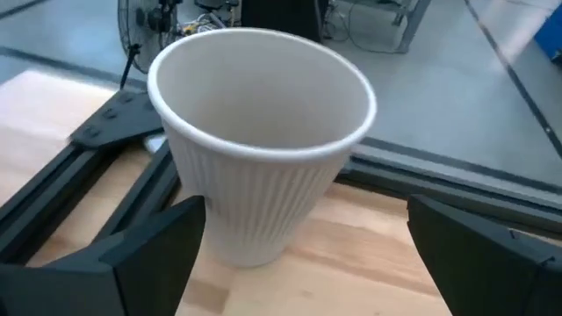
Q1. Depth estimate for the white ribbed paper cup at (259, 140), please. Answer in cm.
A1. 15.6 centimetres.

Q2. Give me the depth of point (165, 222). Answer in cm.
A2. 8.0 centimetres.

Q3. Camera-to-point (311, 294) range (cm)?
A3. 16.3 centimetres.

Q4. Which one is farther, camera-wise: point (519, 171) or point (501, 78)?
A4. Point (501, 78).

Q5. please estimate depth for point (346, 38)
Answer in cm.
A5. 240.6 centimetres.

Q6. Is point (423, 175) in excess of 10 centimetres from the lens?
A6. Yep.

